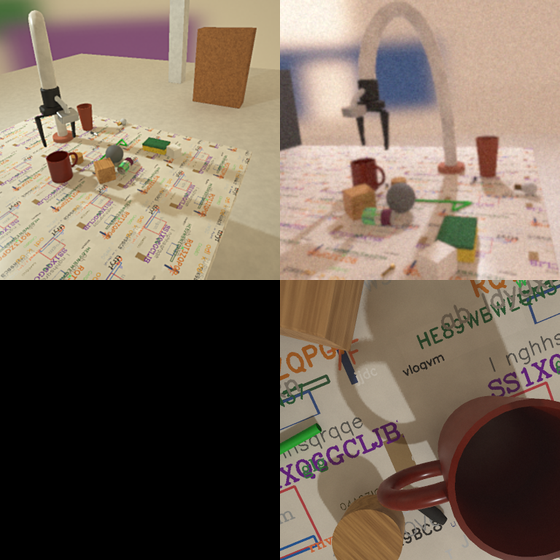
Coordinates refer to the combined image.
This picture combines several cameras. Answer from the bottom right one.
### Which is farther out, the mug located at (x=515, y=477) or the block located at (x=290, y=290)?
mug

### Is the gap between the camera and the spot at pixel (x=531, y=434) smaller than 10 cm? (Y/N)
N

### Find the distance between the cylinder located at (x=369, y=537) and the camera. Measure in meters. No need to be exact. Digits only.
0.19

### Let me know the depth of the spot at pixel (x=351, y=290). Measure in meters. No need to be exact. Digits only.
0.18

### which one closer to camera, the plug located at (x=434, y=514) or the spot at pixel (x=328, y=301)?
spot at pixel (x=328, y=301)

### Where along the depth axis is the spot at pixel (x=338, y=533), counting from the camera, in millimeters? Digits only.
192

